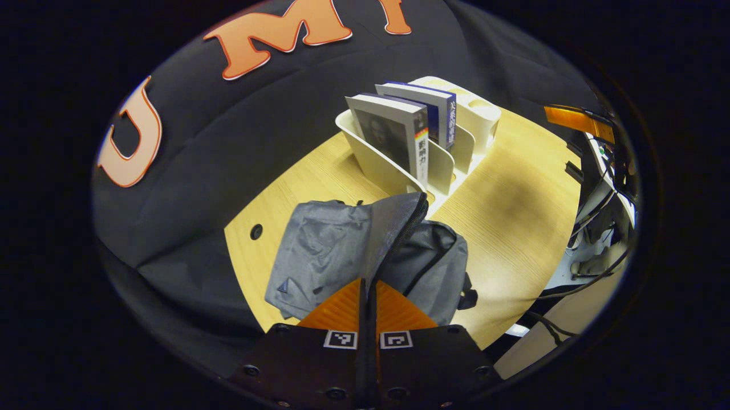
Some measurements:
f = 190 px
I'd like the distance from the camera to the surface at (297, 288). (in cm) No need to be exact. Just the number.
33
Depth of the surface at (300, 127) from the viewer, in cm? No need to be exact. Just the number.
48
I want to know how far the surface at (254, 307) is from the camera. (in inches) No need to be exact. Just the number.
14
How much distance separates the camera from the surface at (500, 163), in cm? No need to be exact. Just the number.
38
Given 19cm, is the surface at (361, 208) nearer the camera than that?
No
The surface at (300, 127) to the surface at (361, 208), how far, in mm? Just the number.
345
